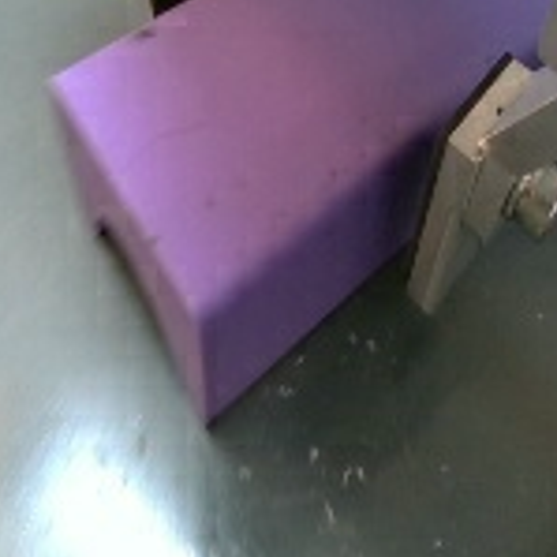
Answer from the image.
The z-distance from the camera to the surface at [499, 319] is 14 centimeters.
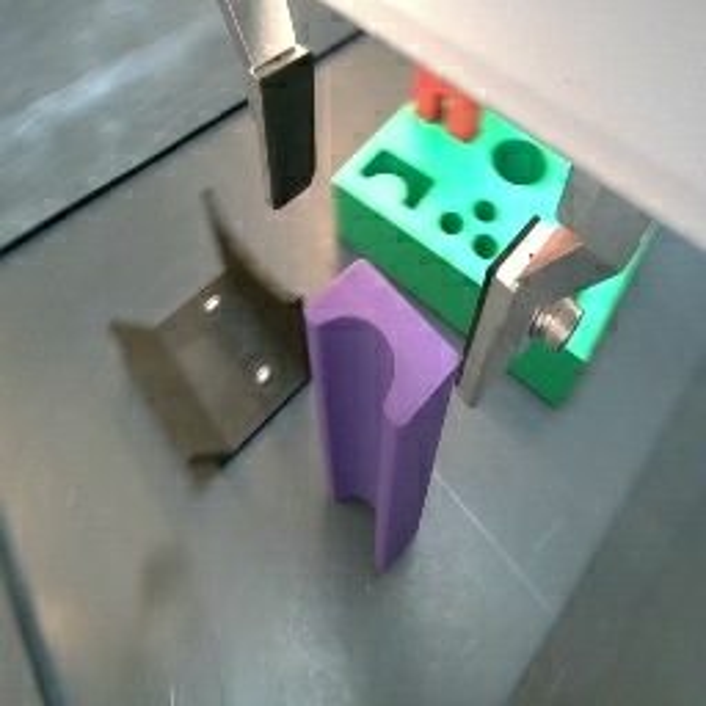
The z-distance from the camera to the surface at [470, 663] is 26 centimeters.
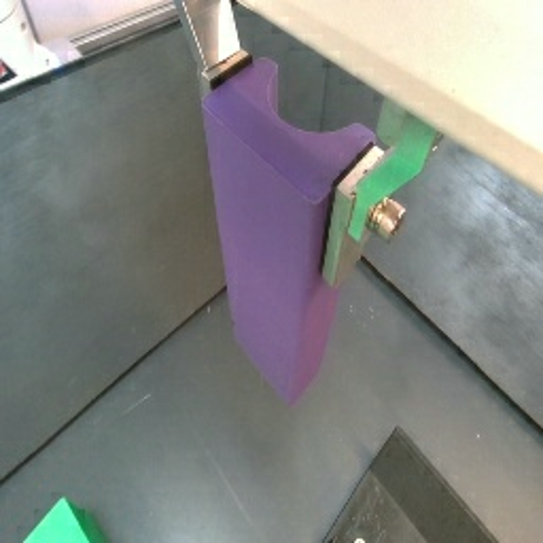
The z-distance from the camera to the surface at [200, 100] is 36 centimeters.
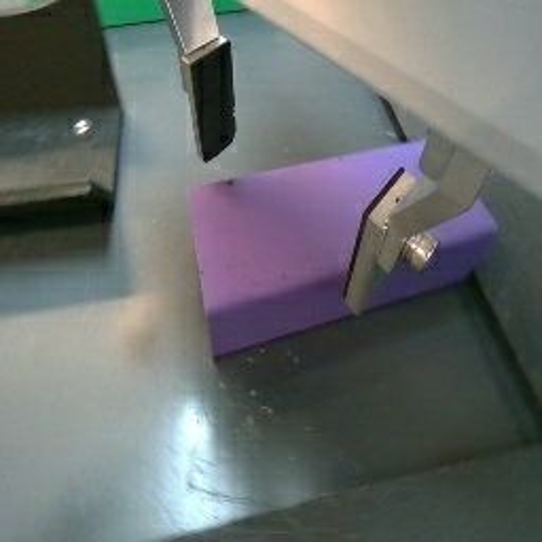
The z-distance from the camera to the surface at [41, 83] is 22 centimeters.
